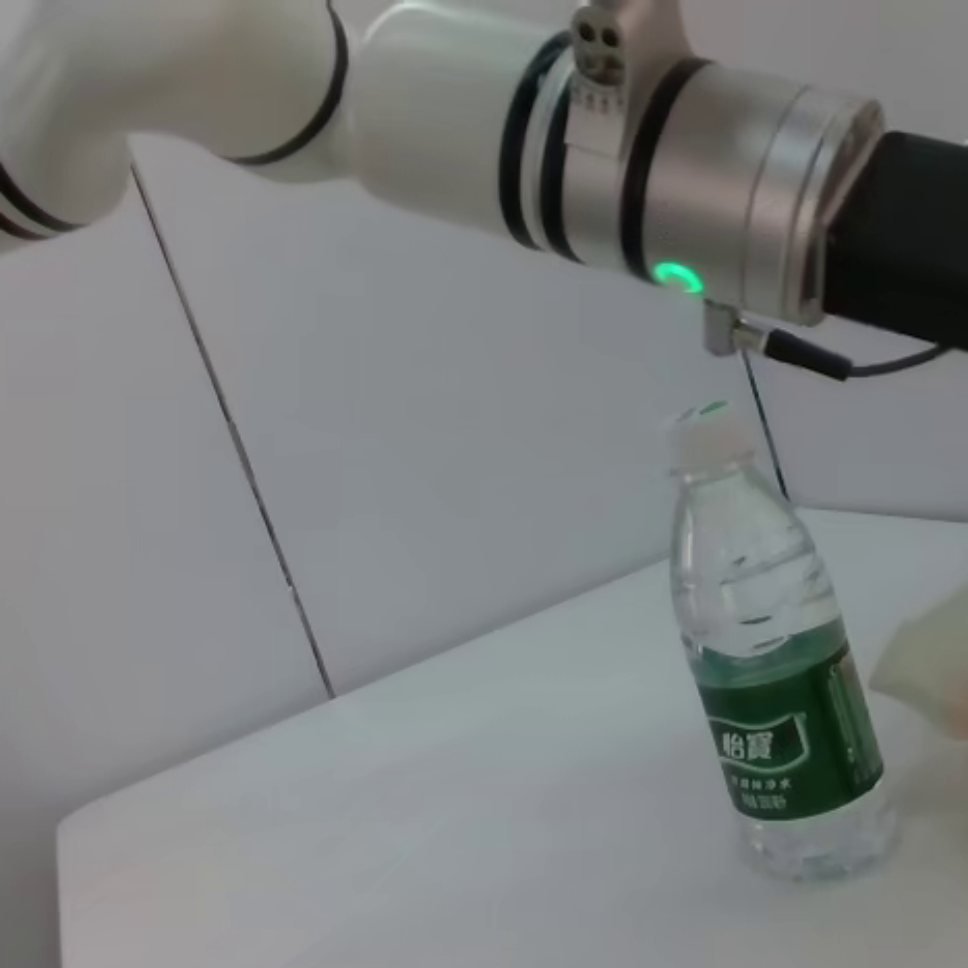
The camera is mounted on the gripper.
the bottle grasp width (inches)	2.3
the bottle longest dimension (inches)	7.0
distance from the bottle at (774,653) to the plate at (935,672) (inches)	4.0
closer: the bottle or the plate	bottle
